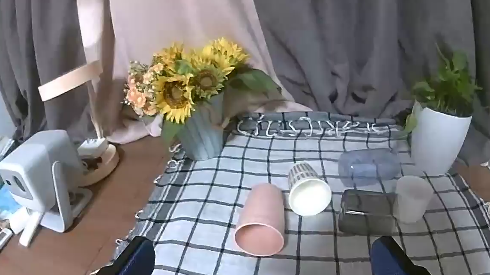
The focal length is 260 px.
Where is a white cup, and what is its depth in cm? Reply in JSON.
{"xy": [414, 192], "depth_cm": 39.0}
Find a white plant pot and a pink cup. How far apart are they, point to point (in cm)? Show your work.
White plant pot: pixel (437, 138), depth ~ 46.5 cm
Pink cup: pixel (261, 238), depth ~ 40.2 cm
Offset across the image ~ 40.9 cm
Depth offset = 46.5 - 40.2 = 6.3 cm
Distance = sqrt(offset across the image**2 + depth offset**2) = sqrt(40.9**2 + 6.3**2) = 41.4 cm
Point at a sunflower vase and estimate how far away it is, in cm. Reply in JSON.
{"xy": [202, 140], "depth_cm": 60.3}
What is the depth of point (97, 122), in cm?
69.2
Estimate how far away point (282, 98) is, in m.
0.733
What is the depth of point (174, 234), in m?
0.437
